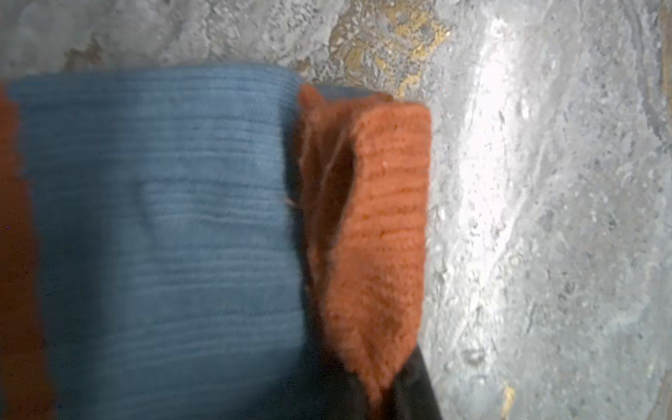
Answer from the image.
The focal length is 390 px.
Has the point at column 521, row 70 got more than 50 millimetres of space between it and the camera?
Yes.
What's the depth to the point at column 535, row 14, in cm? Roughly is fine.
Around 9 centimetres.
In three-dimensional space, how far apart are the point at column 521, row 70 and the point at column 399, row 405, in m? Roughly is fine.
Around 0.08 metres.
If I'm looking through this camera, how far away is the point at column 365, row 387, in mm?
Around 82 millimetres.
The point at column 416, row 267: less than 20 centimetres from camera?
Yes.
